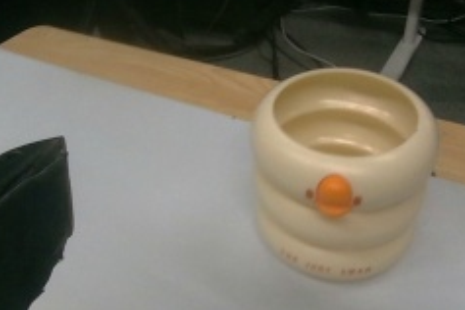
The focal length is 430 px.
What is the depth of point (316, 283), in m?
0.262
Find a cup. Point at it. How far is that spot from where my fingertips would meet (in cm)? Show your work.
Where the fingertips would meet: pixel (266, 156), depth: about 11.2 cm
Cup: pixel (344, 134), depth: about 28.6 cm
Forward = object depth - fingertip depth = 28.6 - 11.2 = 17.4 cm
Right of the fingertips: about 6.6 cm
Down from the fingertips: about -0.4 cm
Distance = sqrt(forward^2 + right^2 + down^2) = sqrt(17.4^2 + 6.6^2 + (-0.4)^2) = 18.6 cm
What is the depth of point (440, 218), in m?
0.290
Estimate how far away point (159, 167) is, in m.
0.351
